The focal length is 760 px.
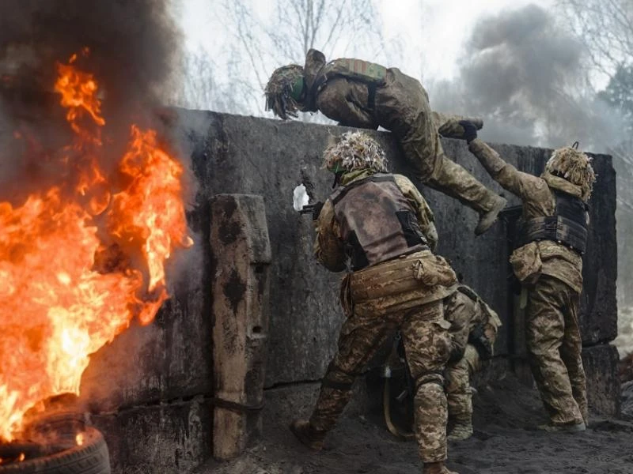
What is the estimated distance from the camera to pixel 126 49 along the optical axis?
4794 millimetres

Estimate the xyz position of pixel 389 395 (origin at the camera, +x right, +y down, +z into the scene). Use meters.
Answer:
(0.60, 1.30, 6.24)

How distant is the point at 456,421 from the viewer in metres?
6.21

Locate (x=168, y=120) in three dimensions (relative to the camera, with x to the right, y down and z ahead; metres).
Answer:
(-0.99, -0.78, 5.08)

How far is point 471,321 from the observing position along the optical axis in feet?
20.6

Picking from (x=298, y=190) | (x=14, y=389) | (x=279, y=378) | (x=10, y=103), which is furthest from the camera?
(x=298, y=190)

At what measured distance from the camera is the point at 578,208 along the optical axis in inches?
279

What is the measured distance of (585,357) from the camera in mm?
8409

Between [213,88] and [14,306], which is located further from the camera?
[213,88]

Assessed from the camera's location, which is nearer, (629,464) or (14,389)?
(14,389)

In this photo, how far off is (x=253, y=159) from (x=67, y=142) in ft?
5.10

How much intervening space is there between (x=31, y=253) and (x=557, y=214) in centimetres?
472

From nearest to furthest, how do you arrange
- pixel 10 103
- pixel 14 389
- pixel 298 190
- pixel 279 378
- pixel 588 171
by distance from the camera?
pixel 14 389
pixel 10 103
pixel 279 378
pixel 588 171
pixel 298 190

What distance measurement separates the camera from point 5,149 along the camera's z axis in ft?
14.2

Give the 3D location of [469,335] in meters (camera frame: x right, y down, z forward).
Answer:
(1.30, 0.84, 6.45)

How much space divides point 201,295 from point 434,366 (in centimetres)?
165

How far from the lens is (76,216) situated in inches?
176

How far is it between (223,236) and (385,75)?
2.39m

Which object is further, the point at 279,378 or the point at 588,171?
the point at 588,171

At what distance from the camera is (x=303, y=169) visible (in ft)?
19.8

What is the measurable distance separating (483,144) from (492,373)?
2.35 metres

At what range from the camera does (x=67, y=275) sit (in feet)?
14.1

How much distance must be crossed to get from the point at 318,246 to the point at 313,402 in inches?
53.0
